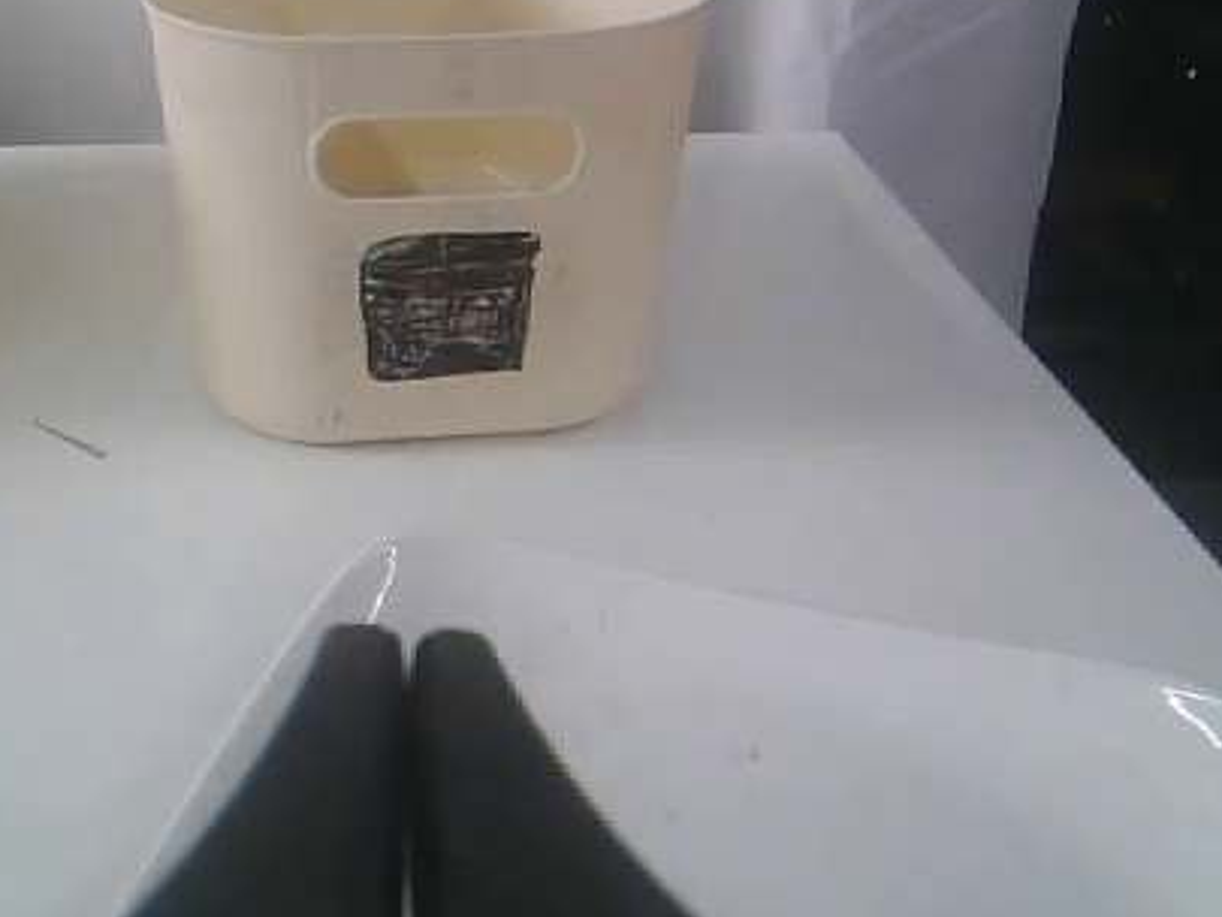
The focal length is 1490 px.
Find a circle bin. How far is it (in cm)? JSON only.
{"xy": [432, 164], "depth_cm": 62.9}
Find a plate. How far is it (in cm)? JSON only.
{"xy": [1048, 876], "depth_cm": 31.8}
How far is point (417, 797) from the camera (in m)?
0.092
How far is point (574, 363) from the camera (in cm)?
45.2
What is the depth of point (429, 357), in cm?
44.1
